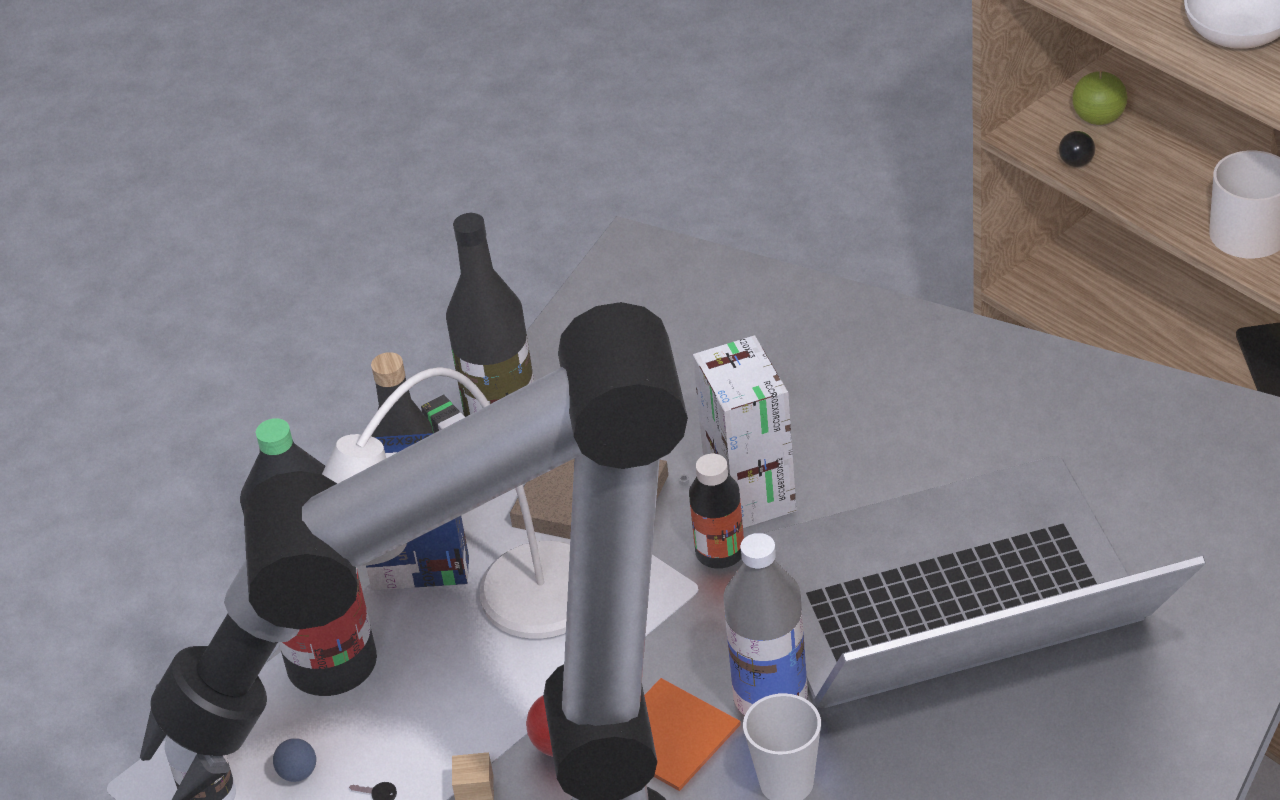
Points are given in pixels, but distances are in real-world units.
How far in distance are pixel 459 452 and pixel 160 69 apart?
113.95 inches

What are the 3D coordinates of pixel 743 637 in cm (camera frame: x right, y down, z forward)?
(9.2, 21.1, 240.6)

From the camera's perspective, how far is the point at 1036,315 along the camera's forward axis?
337.2 centimetres

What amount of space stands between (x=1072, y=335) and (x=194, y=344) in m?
1.52

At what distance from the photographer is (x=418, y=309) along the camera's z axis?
4.25 metres

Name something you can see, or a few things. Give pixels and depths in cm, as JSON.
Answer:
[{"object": "key", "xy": [377, 791], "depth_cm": 247.4}, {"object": "cup", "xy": [783, 744], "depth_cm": 244.5}]

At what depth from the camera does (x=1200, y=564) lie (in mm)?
2347

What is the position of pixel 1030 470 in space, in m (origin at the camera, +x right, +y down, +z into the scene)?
(0.387, 0.070, 2.684)

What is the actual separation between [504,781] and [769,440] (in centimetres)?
42.0

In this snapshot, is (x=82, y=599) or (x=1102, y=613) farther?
(x=82, y=599)

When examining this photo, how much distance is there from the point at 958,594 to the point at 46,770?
156.5 cm

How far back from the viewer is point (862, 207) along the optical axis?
433.5 cm

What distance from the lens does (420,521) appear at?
2.07m

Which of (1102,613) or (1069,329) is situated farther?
(1069,329)

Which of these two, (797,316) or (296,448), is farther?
(797,316)

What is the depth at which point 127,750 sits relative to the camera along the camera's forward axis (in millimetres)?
3653

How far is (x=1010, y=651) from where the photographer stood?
98.72 inches

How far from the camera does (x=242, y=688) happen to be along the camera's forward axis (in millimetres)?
2179
